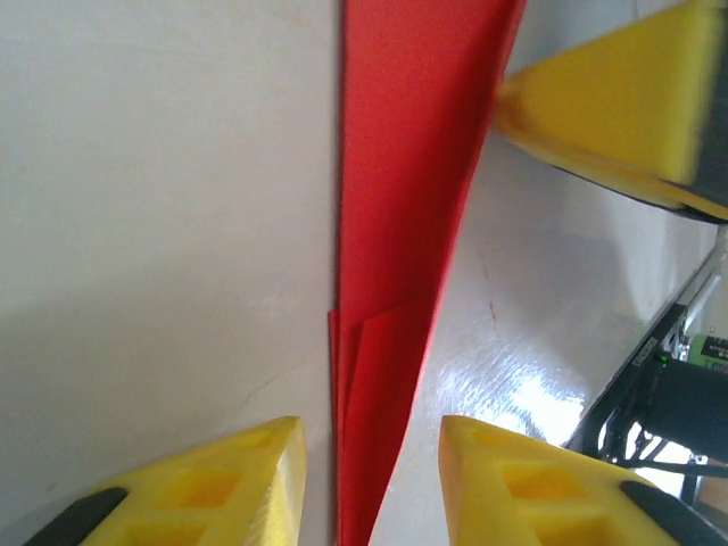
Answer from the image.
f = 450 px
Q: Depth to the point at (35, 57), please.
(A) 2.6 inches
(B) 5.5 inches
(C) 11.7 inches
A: (A) 2.6 inches
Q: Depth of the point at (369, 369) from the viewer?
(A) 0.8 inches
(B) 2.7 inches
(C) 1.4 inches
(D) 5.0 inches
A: (D) 5.0 inches
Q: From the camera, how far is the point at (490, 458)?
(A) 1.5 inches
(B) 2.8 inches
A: (B) 2.8 inches
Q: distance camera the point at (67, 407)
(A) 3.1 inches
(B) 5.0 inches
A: (A) 3.1 inches
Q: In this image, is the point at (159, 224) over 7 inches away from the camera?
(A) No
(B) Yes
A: (A) No
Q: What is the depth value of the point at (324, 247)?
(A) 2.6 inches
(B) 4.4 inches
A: (B) 4.4 inches
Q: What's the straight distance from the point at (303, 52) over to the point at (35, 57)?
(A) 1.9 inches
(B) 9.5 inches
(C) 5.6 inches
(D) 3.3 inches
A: (A) 1.9 inches
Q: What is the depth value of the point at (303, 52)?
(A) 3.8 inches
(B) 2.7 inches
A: (A) 3.8 inches
